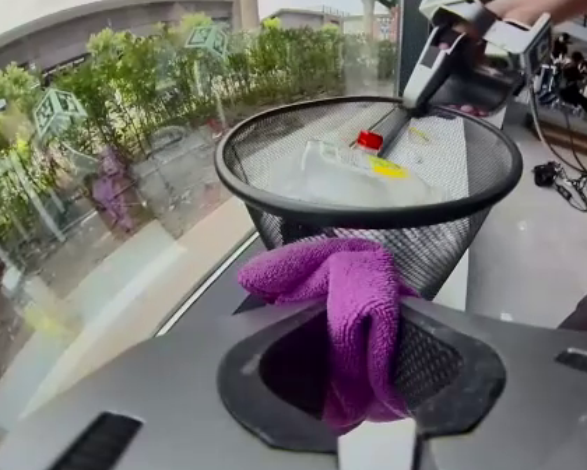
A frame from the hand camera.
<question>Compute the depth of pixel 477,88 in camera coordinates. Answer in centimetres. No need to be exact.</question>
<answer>14 centimetres</answer>
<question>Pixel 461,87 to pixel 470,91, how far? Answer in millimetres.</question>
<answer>11 millimetres</answer>
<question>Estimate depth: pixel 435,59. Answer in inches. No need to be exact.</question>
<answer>5 inches</answer>
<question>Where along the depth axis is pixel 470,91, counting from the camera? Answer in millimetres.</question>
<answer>144 millimetres</answer>
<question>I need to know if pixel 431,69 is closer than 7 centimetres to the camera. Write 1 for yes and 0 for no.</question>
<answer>0</answer>
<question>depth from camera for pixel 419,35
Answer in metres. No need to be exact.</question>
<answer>0.55 metres</answer>
